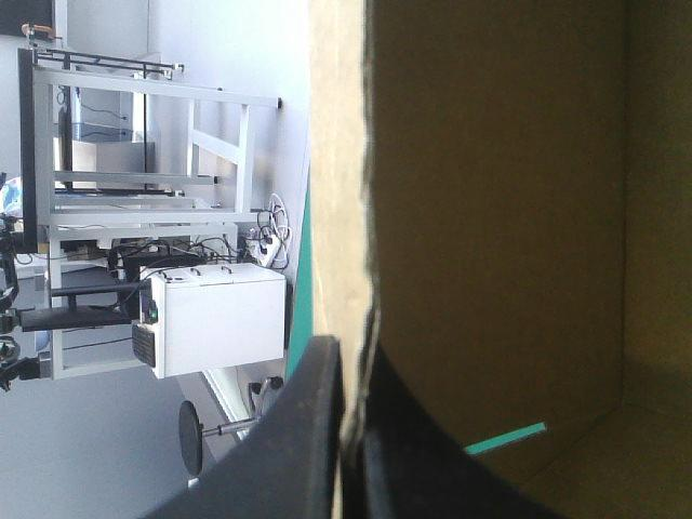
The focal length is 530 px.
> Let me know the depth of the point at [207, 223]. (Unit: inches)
120.1 in
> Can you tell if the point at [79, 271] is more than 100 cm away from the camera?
Yes
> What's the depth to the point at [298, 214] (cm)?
271.2 cm
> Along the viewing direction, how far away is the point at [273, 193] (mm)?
2955 mm
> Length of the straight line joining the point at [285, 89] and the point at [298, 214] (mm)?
653 mm
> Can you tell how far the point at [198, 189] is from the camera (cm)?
383.8 cm
